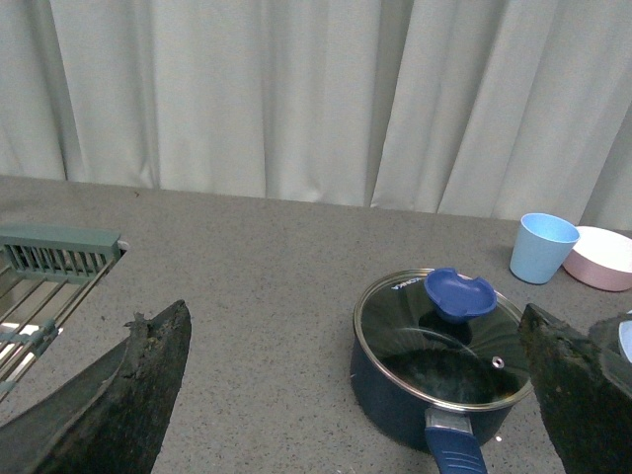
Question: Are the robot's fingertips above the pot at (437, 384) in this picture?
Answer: yes

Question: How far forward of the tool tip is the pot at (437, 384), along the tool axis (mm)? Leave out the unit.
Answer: 135

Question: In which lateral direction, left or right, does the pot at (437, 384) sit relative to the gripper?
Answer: right

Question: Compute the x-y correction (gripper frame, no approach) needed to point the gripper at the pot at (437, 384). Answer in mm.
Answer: right: 87 and down: 186

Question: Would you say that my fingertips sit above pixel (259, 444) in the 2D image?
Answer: yes

